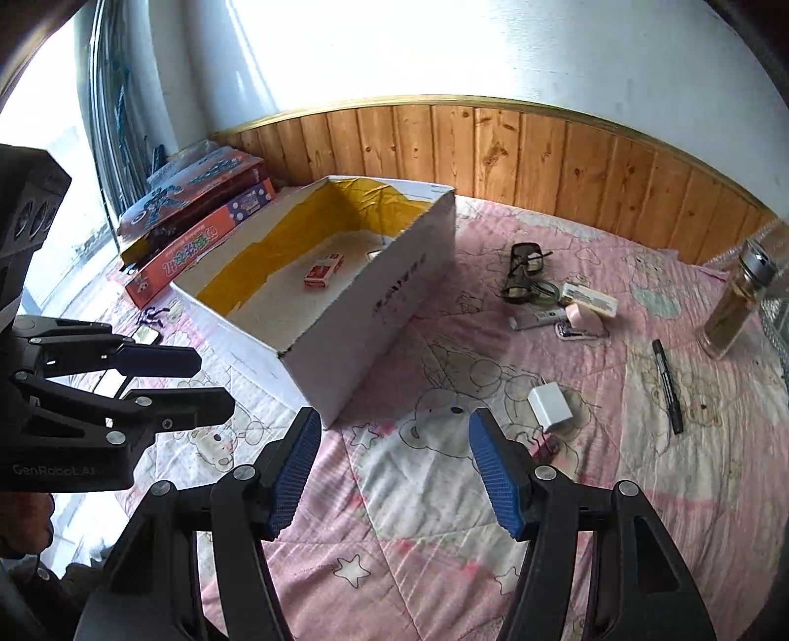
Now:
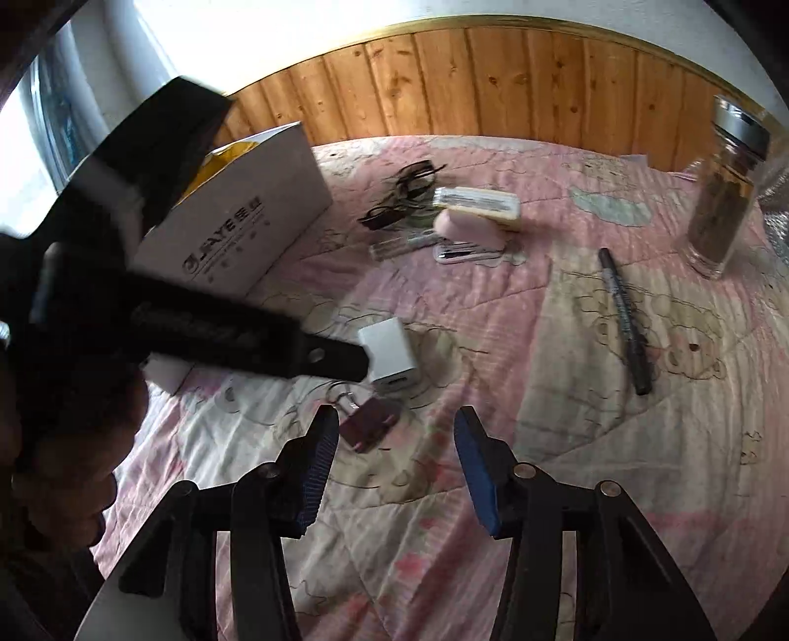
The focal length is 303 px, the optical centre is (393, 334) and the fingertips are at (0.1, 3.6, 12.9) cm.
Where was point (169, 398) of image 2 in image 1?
[326, 432]
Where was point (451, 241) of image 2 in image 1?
[571, 326]
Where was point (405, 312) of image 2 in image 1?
[548, 375]
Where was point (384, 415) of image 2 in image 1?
[553, 446]
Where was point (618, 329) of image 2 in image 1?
[664, 394]
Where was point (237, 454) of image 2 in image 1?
[435, 483]
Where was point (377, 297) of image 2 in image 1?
[527, 362]
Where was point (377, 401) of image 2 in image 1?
[551, 437]
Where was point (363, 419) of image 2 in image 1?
[543, 449]
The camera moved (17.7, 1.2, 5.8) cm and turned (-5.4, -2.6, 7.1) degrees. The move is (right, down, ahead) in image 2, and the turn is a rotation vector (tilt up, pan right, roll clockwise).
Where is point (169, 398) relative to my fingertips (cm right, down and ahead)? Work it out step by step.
Same point in image 1: (326, 432)
Lens distortion: too large to triangulate
Depth ≈ 22.3 cm
Right of the camera ≈ -21.1 cm
Down from the camera ≈ 6.0 cm
From the fingertips = (right, down, depth) − fingertips = (-21.1, 6.0, 22.3) − (0.1, 3.6, 12.9) = (-21.2, 2.4, 9.4) cm
Is that point where the fingertips would close? no
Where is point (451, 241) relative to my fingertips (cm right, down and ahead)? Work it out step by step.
Same point in image 1: (571, 326)
Lens distortion: too large to triangulate
Depth ≈ 27.2 cm
Right of the camera ≈ 5.5 cm
Down from the camera ≈ -8.7 cm
From the fingertips = (right, down, depth) − fingertips = (5.5, -8.7, 27.2) − (0.1, 3.6, 12.9) = (5.4, -12.3, 14.3) cm
Is that point where the fingertips would close? no
